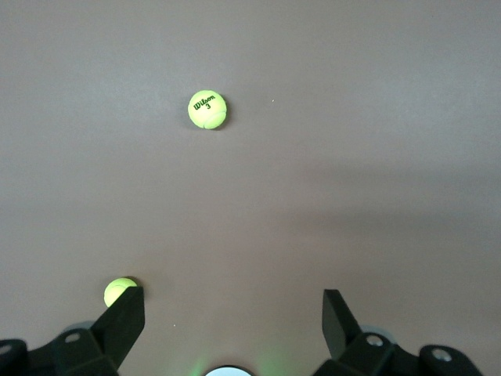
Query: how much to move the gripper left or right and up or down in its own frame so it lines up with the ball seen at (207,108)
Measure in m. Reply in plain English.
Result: The sideways and vertical offset from the gripper's axis to the ball seen at (207,108) is 0.069 m to the left and 0.174 m up.
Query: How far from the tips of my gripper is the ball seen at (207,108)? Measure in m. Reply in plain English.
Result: The ball seen at (207,108) sits 0.423 m from the gripper's fingertips.
